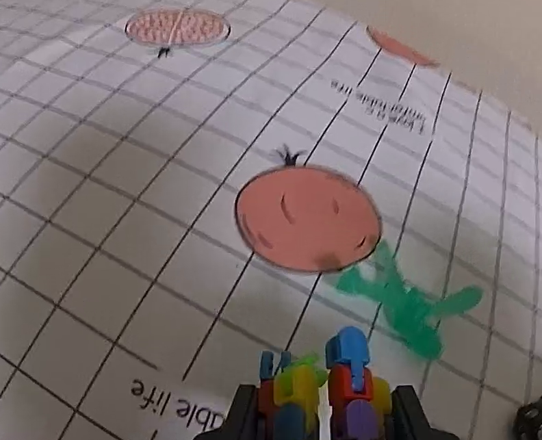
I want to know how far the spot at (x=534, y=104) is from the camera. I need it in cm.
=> 33.0 centimeters.
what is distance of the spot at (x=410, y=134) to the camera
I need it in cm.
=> 25.2 centimeters.
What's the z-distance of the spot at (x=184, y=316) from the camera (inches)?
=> 6.1 inches.
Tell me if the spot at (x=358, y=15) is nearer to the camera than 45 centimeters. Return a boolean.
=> True
